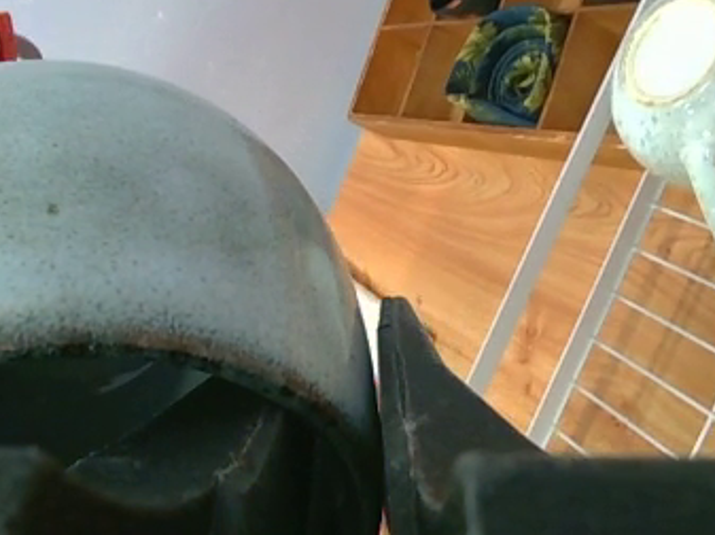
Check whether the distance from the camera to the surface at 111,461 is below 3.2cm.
nope
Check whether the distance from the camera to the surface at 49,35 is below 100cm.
yep
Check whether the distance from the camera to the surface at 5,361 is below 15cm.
yep
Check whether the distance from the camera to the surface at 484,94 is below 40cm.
nope
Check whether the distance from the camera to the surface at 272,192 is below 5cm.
nope
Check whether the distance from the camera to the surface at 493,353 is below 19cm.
nope
